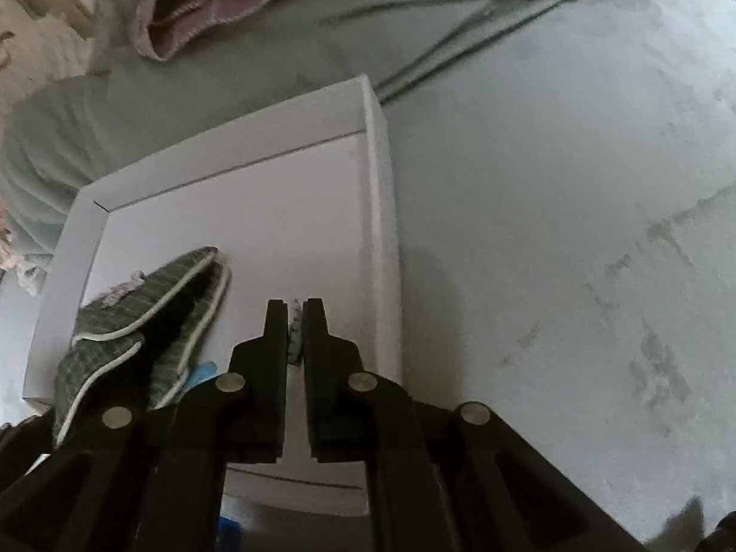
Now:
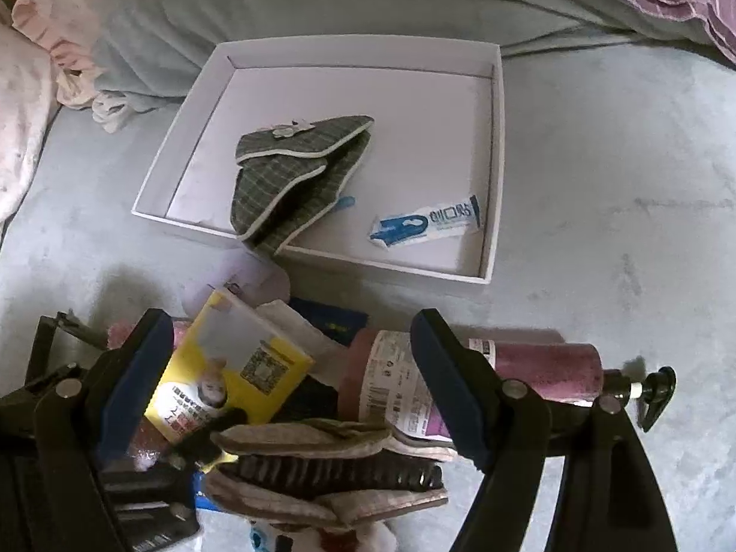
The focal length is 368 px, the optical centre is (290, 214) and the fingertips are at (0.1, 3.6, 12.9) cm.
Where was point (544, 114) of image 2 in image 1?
[470, 152]
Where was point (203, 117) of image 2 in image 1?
[77, 281]
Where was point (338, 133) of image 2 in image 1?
[161, 288]
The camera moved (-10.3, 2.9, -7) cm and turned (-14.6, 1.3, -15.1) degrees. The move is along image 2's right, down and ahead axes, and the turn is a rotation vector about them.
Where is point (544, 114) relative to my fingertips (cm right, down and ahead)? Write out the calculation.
Match in image 1: (470, 152)
Lens distortion: too large to triangulate
Depth by eye ≈ 23.7 cm
Right of the camera ≈ 20.5 cm
Down from the camera ≈ -8.0 cm
From the fingertips = (right, down, depth) - fingertips = (20.5, -8.0, 23.7) - (0.1, 3.6, 12.9) = (20.4, -11.6, 10.8) cm
Would closing now pinch that exact spot? no
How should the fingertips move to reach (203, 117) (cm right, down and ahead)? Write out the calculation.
Match in image 1: (77, 281)
Lens distortion: too large to triangulate
Depth by eye ≈ 33.7 cm
Right of the camera ≈ -8.3 cm
Down from the camera ≈ -9.2 cm
From the fingertips = (right, down, depth) - fingertips = (-8.3, -9.2, 33.7) - (0.1, 3.6, 12.9) = (-8.4, -12.8, 20.8) cm
Would closing now pinch that exact spot? no
